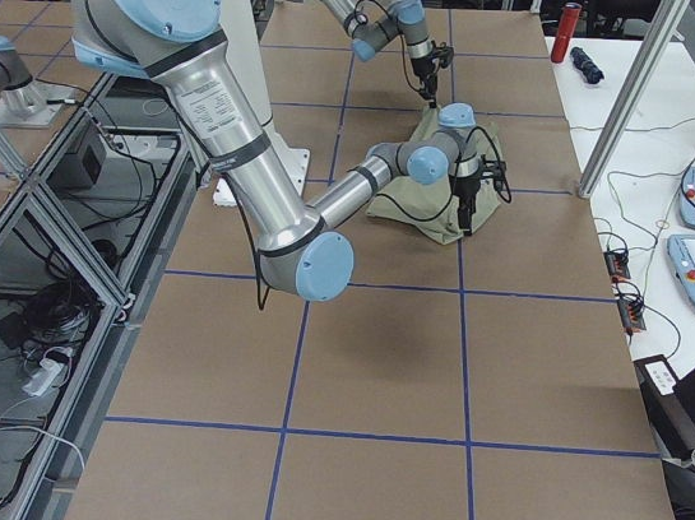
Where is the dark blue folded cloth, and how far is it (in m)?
(587, 65), 2.028 m
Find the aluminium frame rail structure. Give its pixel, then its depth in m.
(63, 249), 1.764 m
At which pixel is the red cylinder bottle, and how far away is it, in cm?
(569, 21), 195.2 cm
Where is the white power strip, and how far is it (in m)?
(41, 380), 1.857 m
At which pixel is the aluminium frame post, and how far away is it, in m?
(667, 22), 1.017 m
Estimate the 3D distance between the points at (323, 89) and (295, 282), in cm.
127.4
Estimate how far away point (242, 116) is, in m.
0.65
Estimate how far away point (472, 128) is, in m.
1.00
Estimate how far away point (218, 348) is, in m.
1.14
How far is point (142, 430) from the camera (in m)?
1.03
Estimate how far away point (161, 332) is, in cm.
116.3
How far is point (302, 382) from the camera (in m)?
1.09
